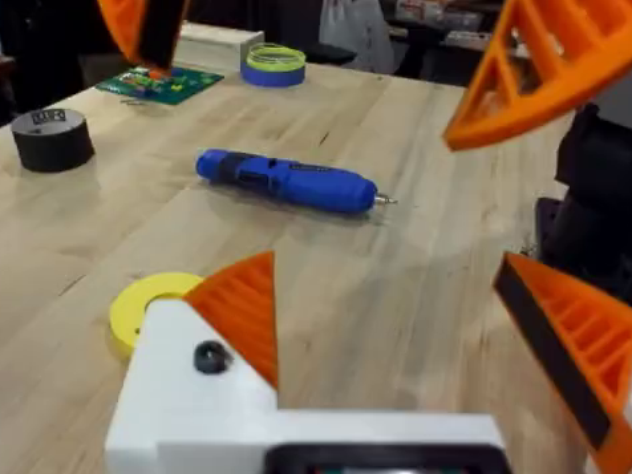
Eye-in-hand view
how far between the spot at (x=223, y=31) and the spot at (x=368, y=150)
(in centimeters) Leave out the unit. 49.5
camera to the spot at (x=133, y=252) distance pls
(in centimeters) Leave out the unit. 45.3
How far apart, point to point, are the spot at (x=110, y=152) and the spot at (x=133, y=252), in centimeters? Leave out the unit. 23.2
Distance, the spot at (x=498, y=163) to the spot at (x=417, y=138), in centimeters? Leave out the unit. 11.7
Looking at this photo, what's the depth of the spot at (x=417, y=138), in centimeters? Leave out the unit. 72.0
